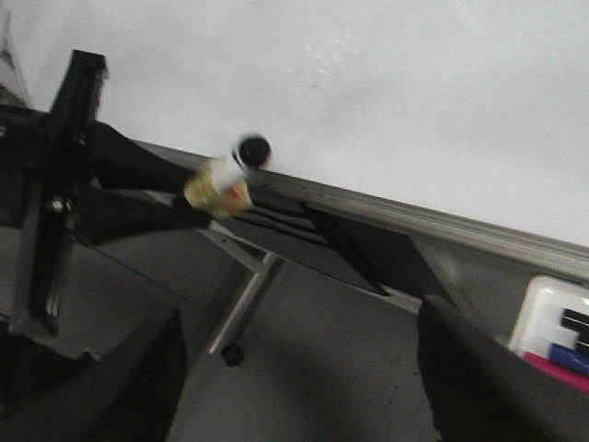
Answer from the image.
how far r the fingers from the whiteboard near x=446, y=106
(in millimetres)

roughly 203 mm

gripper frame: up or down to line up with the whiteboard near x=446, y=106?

up

